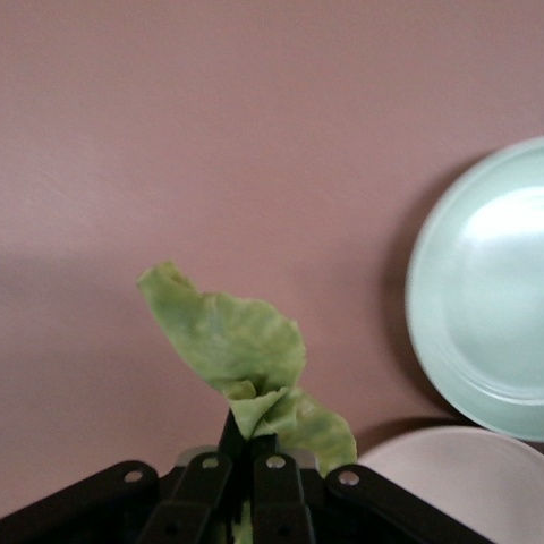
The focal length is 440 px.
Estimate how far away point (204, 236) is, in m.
0.30
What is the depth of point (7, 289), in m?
0.30
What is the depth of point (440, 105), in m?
0.29
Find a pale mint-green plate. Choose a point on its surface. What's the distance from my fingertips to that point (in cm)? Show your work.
Where the fingertips would meet: at (253, 443), depth ≈ 16.4 cm
Pale mint-green plate: at (523, 286), depth ≈ 30.1 cm
Forward = object depth − fingertip depth = 30.1 − 16.4 = 13.7 cm
Right of the fingertips ≈ 17.7 cm
Down from the fingertips ≈ -5.6 cm
Total distance = √(forward² + right² + down²) = √(13.7² + 17.7² + (-5.6)²) = 23.1 cm
